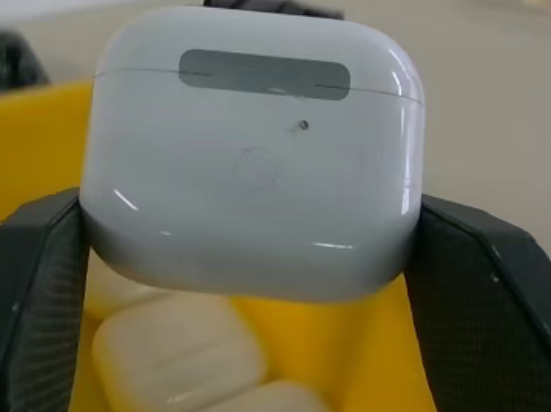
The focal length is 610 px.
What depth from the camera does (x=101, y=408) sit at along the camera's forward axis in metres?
0.224

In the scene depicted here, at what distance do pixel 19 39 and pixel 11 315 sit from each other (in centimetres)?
40.7

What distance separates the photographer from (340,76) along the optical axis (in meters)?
0.094

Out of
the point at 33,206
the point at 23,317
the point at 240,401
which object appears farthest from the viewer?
the point at 240,401

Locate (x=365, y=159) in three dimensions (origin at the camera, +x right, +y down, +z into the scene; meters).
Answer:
(0.013, -0.007, 0.092)

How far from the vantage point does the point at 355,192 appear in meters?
0.091

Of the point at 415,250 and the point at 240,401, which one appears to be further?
the point at 240,401

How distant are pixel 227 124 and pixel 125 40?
0.071ft

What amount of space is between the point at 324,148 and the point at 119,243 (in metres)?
0.034

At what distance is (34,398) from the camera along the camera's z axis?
6.5 centimetres

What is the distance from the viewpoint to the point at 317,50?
9.4cm

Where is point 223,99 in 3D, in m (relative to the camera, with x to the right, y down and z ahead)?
(-0.008, -0.016, 0.091)

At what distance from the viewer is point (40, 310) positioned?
6.8 cm

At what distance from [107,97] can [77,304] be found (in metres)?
0.032

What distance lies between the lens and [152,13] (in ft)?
0.310

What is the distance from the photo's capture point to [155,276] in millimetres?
92

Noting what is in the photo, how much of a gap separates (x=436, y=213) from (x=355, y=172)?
0.53 inches

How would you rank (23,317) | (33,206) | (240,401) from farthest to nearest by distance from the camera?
(240,401) > (33,206) > (23,317)

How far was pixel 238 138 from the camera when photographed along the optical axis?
0.298 feet

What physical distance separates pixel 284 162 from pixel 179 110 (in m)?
0.018

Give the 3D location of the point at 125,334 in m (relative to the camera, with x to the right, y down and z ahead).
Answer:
(-0.058, 0.049, 0.231)

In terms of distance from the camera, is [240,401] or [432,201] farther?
[240,401]

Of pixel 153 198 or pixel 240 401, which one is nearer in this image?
pixel 153 198
